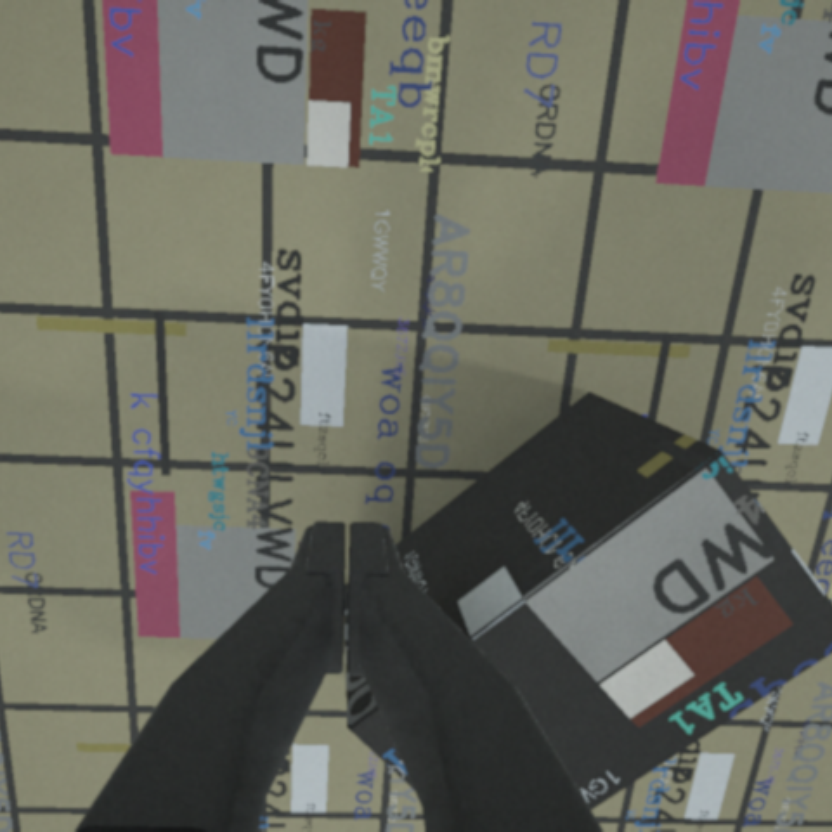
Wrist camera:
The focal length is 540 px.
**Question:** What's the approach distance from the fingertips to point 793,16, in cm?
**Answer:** 5.4

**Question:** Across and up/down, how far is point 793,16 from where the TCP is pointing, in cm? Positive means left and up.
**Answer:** -13.5, 15.4

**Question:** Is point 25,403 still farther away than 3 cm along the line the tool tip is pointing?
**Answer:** Yes.

